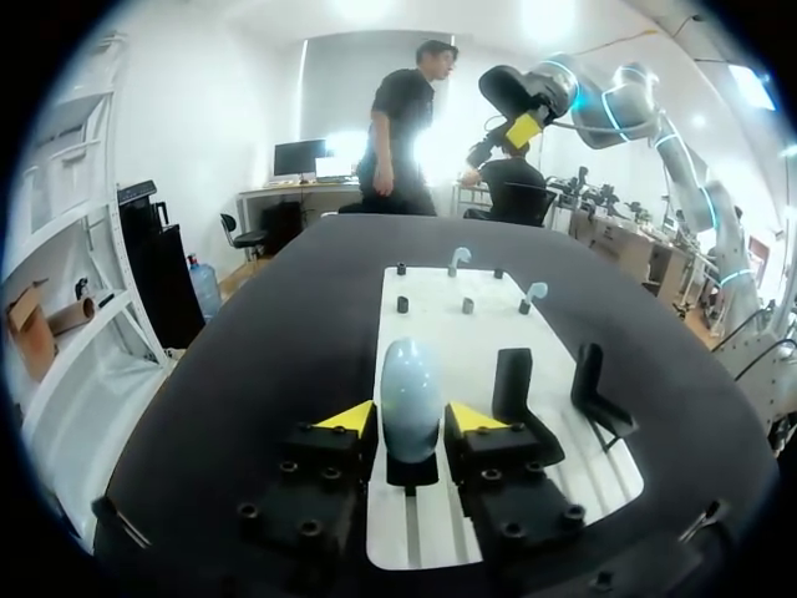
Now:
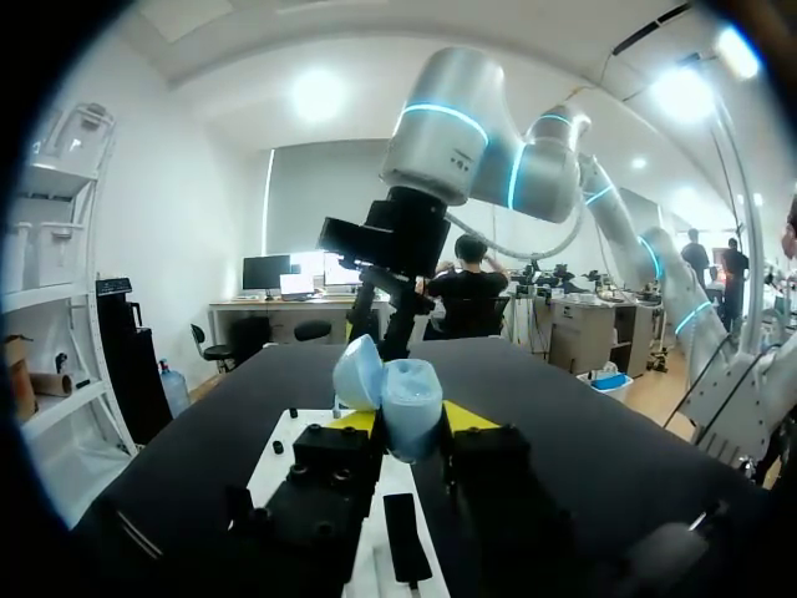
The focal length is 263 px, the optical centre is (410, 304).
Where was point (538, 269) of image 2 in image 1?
[585, 183]
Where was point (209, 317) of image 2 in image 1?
[239, 205]
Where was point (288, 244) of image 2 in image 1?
[323, 129]
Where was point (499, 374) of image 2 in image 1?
[579, 263]
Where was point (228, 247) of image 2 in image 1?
[257, 136]
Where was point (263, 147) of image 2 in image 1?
[295, 38]
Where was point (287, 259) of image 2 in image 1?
[322, 143]
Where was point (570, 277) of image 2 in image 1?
[615, 200]
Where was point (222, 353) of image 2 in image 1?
[253, 239]
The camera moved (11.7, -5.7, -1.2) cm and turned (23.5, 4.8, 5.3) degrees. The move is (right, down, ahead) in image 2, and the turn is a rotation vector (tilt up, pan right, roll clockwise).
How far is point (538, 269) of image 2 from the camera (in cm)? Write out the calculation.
In image 1: (585, 183)
Lens distortion: too large to triangulate
Depth by eye ≈ 196.6 cm
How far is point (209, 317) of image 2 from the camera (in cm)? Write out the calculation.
In image 1: (239, 205)
Lens distortion: too large to triangulate
Depth by eye ≈ 187.9 cm
